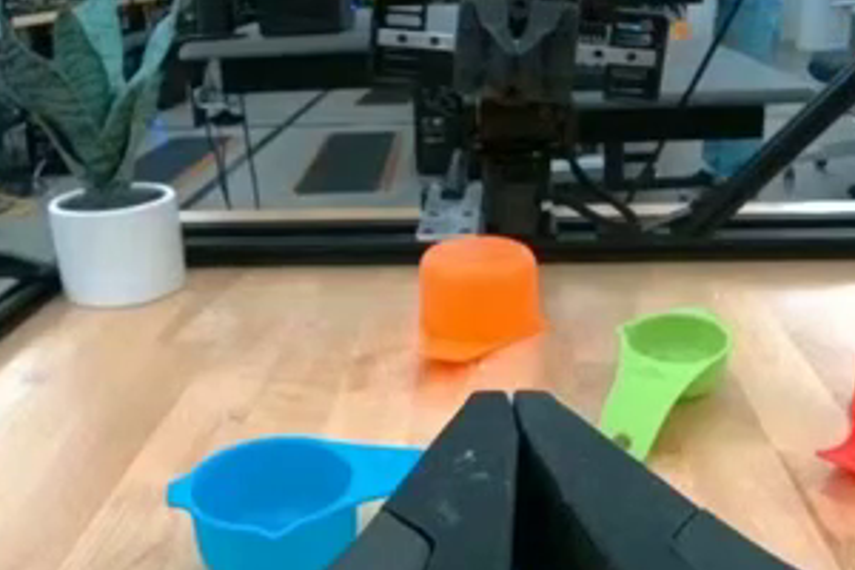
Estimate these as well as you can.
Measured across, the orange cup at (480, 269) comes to 7.8 cm.
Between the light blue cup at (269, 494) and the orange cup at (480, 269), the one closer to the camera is the light blue cup.
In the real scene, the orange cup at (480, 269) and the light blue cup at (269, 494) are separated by 23.0 cm, point to point.
